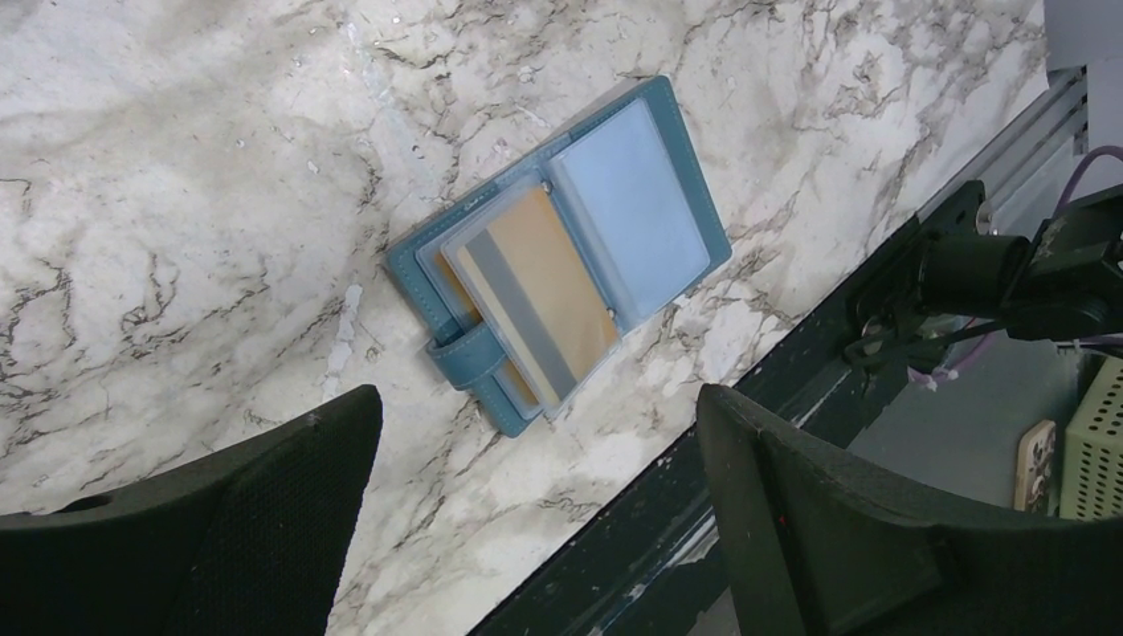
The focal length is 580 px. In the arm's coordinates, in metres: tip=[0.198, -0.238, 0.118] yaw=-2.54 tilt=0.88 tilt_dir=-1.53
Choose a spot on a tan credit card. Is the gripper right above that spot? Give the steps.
Tan credit card: at (521, 265)
Going straight down, the gripper lands at: (405, 335)
Error right in the image ≈ 0.044 m
Error up in the image ≈ 0.028 m
Image right, in the arm's axes = (cos(yaw), sin(yaw)) = (cos(-2.54), sin(-2.54)) = (-0.824, -0.566)
Image up, in the arm's axes = (-sin(yaw), cos(yaw)) = (0.566, -0.824)
Move = error right × image right + error up × image up = 0.044 × (-0.824, -0.566) + 0.028 × (0.566, -0.824) = (-0.020, -0.048) m
Target = tip + move = (0.198, -0.238) + (-0.020, -0.048) = (0.178, -0.286) m
Distance to move = √((-0.020)² + (-0.048)²) = 0.052 m
Lined up (within 0.02 m)? 0.052 ≥ 0.02, so no
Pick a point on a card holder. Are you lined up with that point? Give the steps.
Card holder: at (609, 178)
Going straight down, the gripper lands at: (405, 335)
Error right in the image ≈ 0.093 m
Error up in the image ≈ 0.066 m
Image right, in the arm's axes = (cos(yaw), sin(yaw)) = (cos(-2.54), sin(-2.54)) = (-0.824, -0.566)
Image up, in the arm's axes = (-sin(yaw), cos(yaw)) = (0.566, -0.824)
Move = error right × image right + error up × image up = 0.093 × (-0.824, -0.566) + 0.066 × (0.566, -0.824) = (-0.039, -0.107) m
Target = tip + move = (0.198, -0.238) + (-0.039, -0.107) = (0.159, -0.345) m
Distance to move = √((-0.039)² + (-0.107)²) = 0.114 m
Lined up (within 0.02 m)? 0.114 ≥ 0.02, so no
